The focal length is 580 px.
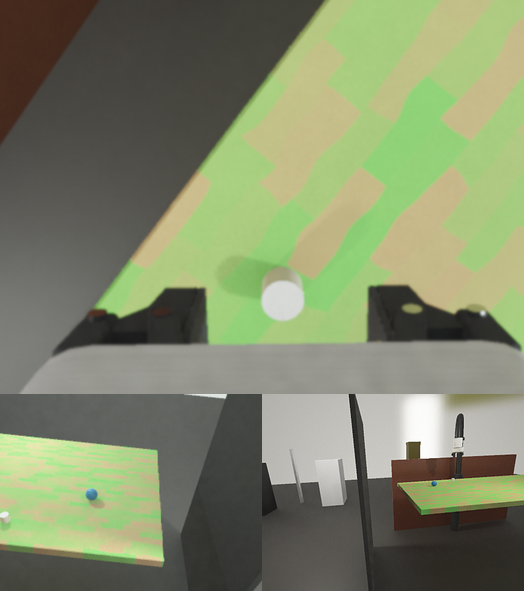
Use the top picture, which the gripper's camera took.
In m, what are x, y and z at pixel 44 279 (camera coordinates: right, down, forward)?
(-0.384, 0.146, 1.043)

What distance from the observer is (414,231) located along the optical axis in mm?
359

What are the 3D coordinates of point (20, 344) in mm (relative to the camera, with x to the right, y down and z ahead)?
(-437, 267, 1072)

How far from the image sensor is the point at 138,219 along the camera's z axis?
101.6 centimetres

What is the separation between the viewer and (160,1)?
0.94 meters

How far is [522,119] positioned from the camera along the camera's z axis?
0.34 meters

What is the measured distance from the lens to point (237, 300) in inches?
14.62

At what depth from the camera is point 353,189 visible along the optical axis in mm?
354

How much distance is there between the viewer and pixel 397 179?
352 millimetres

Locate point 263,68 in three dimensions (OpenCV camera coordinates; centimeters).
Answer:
(0.3, -21.3, 95.5)

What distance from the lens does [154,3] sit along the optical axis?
935 mm

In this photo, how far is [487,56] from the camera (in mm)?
335
